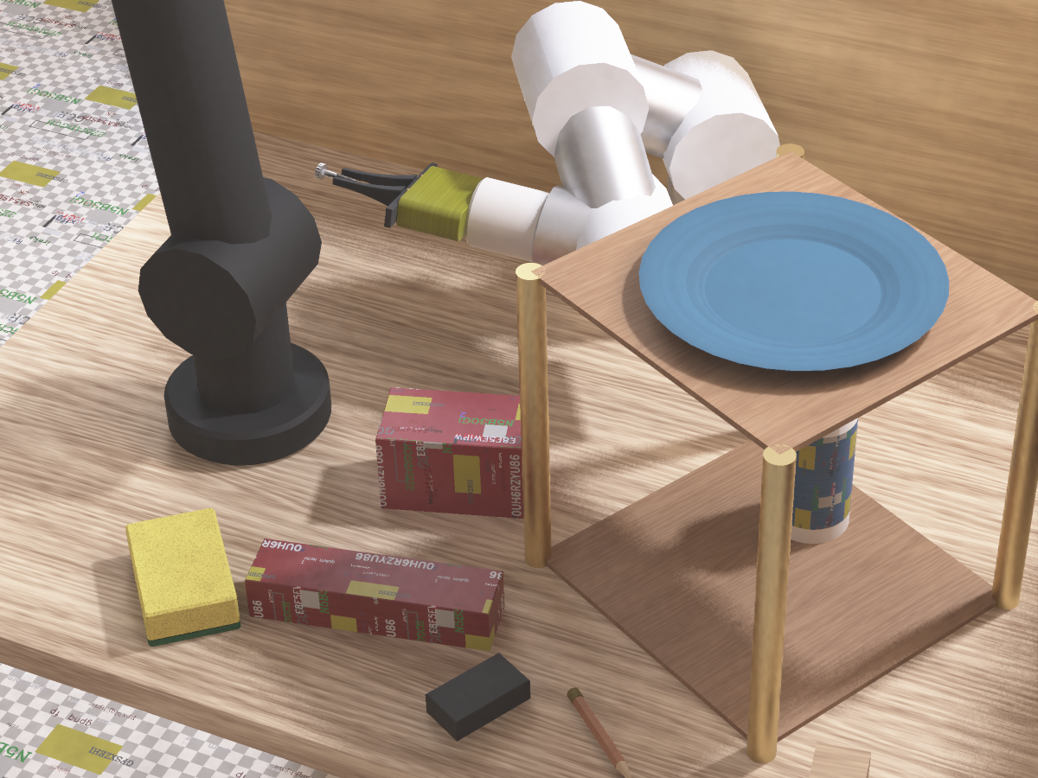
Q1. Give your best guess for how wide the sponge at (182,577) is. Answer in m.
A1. A grasp on the sponge at (182,577) requires a jaw opening of about 0.07 m.

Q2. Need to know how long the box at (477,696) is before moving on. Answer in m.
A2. Tip to tip, the box at (477,696) measures about 0.07 m.

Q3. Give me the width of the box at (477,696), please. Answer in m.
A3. The span of the box at (477,696) from edge to edge is 0.04 m.

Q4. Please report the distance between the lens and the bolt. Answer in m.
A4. The camera sees the bolt at a depth of 1.92 m.

